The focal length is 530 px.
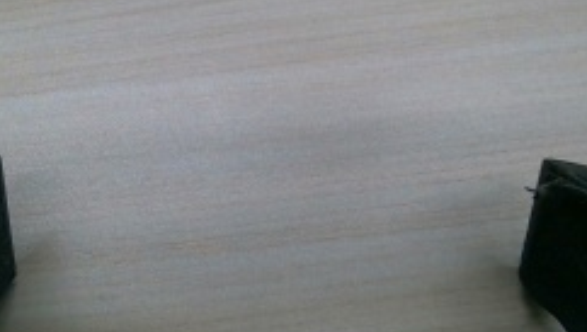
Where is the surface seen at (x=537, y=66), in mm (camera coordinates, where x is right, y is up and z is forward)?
(54, 22, 126)

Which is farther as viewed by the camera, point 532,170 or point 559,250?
point 532,170

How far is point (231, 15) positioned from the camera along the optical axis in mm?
123

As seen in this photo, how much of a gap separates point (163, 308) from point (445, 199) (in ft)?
0.192

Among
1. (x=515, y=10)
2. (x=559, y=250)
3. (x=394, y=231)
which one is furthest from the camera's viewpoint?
(x=515, y=10)

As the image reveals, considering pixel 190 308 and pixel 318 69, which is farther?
pixel 318 69

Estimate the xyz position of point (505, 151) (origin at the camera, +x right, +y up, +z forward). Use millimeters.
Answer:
(43, 3, 116)

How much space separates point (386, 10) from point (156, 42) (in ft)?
0.181

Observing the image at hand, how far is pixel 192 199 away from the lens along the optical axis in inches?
4.05

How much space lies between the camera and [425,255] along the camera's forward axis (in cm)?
10.4

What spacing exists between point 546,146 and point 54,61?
0.108 meters

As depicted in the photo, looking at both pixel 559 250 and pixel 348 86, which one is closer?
pixel 559 250

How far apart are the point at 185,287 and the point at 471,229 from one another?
2.20 inches

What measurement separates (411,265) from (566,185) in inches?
1.24

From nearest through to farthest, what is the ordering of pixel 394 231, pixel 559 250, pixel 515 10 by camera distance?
pixel 559 250, pixel 394 231, pixel 515 10

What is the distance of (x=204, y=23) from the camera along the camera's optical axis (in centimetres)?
12.1

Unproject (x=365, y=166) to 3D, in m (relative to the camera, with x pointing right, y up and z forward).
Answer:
(0.014, 0.000, 0.110)

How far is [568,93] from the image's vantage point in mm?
124

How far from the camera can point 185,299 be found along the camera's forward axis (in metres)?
0.095

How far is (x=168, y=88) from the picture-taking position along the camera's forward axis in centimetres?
11.3

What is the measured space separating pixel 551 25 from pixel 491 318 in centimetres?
7.2

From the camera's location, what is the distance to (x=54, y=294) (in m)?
0.092

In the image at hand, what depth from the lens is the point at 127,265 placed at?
0.096 meters
